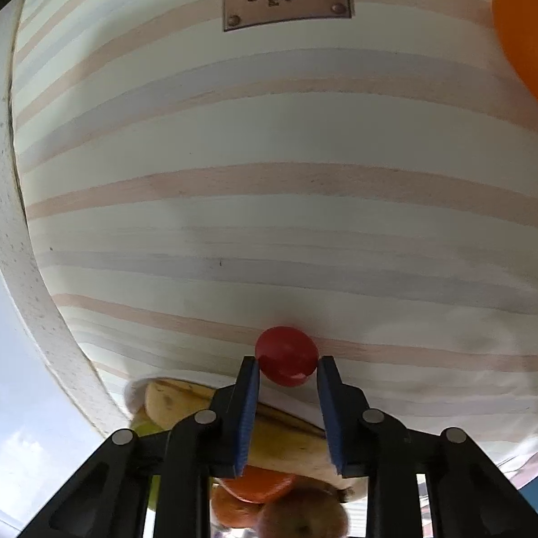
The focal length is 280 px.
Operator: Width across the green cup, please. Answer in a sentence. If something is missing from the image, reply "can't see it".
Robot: can't see it
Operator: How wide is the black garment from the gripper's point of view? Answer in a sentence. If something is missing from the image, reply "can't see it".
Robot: can't see it
